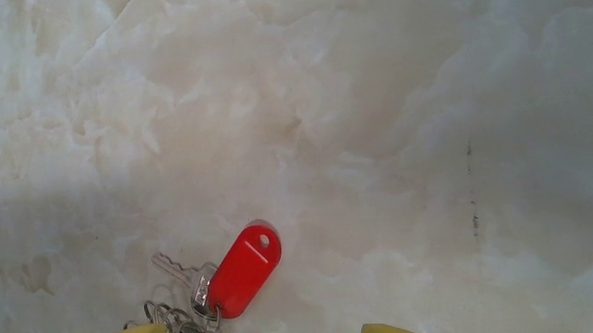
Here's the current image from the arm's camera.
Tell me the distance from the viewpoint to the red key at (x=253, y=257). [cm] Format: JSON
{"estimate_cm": 18.3}

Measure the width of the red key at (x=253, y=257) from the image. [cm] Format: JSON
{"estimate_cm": 2.2}

